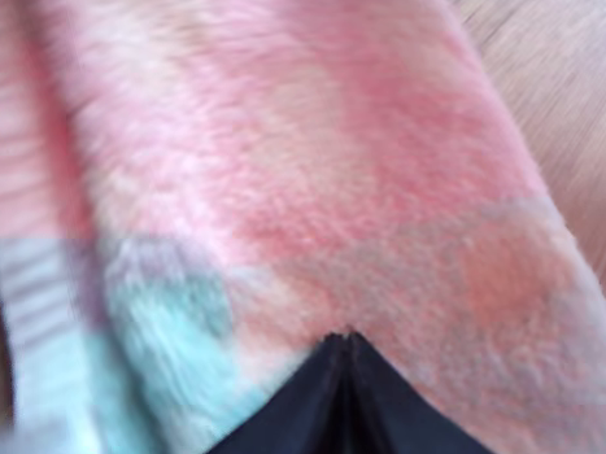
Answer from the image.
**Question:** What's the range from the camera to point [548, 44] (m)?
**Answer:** 0.201 m.

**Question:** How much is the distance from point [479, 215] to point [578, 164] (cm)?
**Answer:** 5.7 cm.

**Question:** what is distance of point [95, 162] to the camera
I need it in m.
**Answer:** 0.132 m.

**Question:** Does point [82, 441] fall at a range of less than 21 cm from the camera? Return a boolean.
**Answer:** True

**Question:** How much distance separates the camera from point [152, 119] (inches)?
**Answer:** 5.5 in.

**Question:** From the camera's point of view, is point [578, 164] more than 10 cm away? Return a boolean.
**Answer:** True

